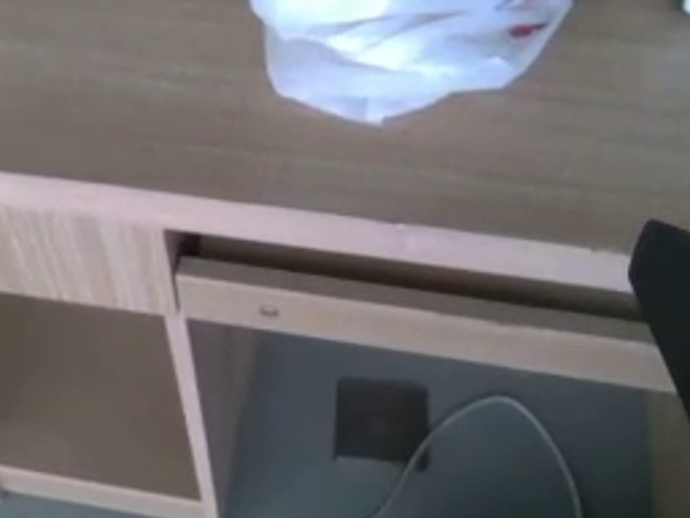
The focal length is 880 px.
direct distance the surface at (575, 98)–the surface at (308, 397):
651 mm
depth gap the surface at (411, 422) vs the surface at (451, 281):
541 mm
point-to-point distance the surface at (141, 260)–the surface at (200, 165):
82 mm
